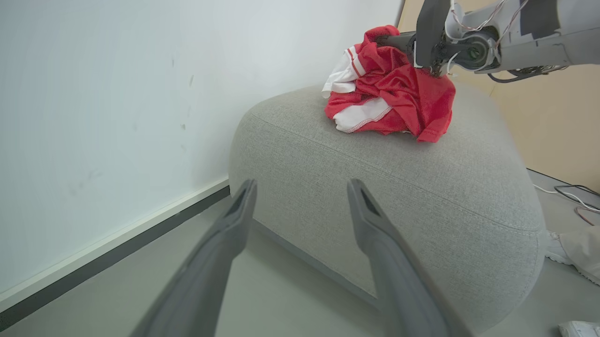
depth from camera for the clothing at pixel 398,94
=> 13 inches.
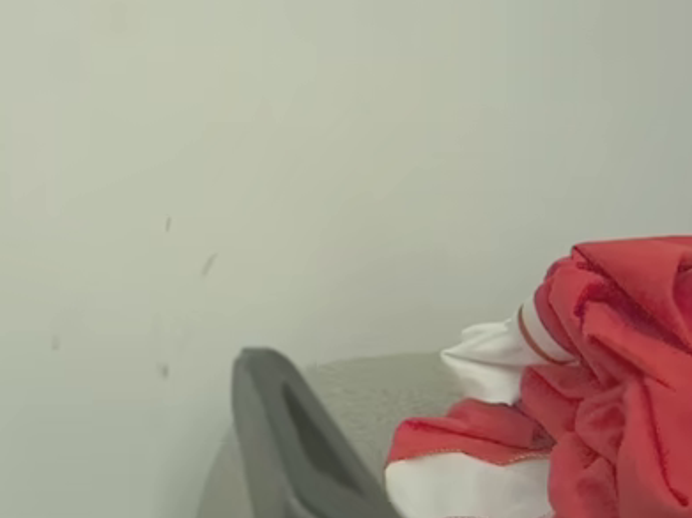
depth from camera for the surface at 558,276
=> 15 inches.
